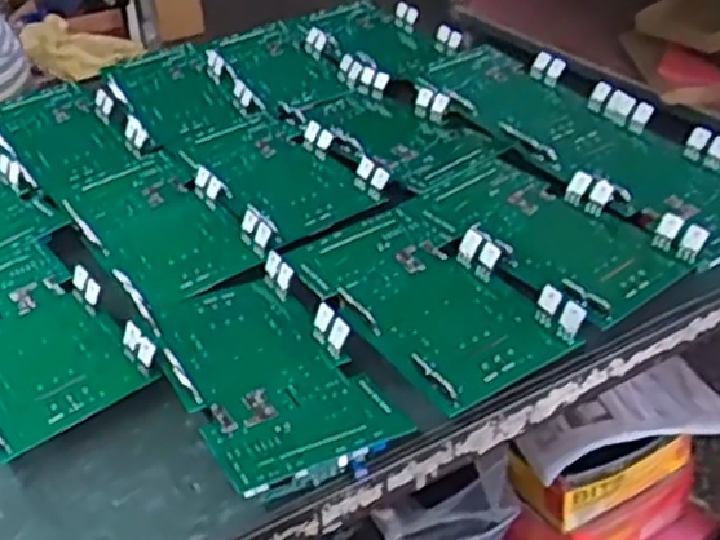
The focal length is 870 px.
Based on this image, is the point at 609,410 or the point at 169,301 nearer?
the point at 169,301

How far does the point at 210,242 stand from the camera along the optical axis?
79.8 cm

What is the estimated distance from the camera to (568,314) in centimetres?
67.6

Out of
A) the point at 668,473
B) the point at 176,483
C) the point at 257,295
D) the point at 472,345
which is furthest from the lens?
the point at 668,473

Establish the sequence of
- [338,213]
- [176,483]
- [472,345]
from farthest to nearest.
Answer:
[338,213]
[472,345]
[176,483]

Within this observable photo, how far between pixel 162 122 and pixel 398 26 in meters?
0.428

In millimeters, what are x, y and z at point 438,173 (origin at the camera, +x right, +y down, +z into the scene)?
(80, -98, 887)

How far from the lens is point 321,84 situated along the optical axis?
1.114 m

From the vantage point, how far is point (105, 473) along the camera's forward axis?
2.012 ft

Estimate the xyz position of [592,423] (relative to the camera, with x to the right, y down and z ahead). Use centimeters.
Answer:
(23.6, 15.6, 89.9)

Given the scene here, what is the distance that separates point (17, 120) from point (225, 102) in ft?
0.814

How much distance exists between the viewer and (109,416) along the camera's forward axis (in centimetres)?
65.7

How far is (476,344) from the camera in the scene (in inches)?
26.12

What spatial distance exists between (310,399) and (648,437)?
0.399 m

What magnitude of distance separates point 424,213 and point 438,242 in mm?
41

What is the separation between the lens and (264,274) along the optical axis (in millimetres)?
756

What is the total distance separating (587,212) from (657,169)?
0.599ft

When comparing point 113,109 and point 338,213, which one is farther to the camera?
point 113,109

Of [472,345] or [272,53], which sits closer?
[472,345]

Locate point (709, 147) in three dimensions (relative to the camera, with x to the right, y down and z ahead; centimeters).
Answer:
(36.9, -12.9, 94.2)

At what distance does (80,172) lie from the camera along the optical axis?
0.917m

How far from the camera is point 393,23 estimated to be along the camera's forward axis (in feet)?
4.215

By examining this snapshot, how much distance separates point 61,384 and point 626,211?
1.767 ft
